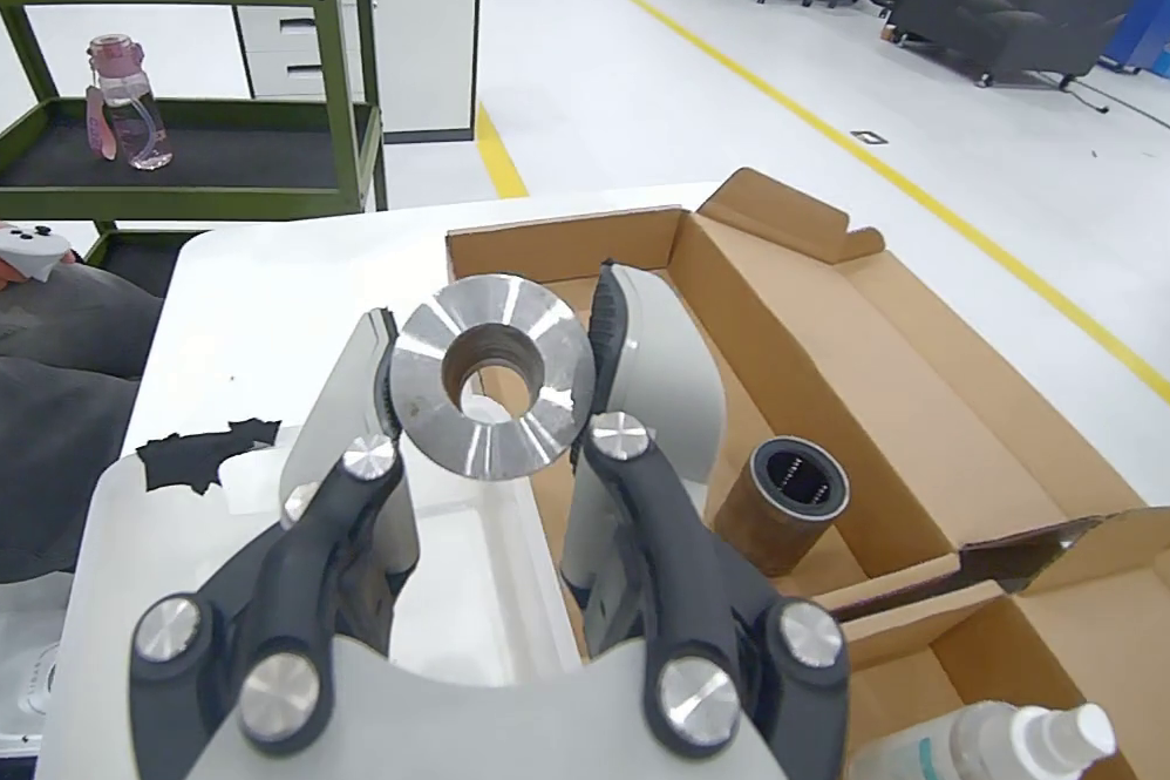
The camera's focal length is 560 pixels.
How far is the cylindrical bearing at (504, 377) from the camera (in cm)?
10.7
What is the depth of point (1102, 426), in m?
1.162
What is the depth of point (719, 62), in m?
2.748
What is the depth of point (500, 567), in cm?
32.4
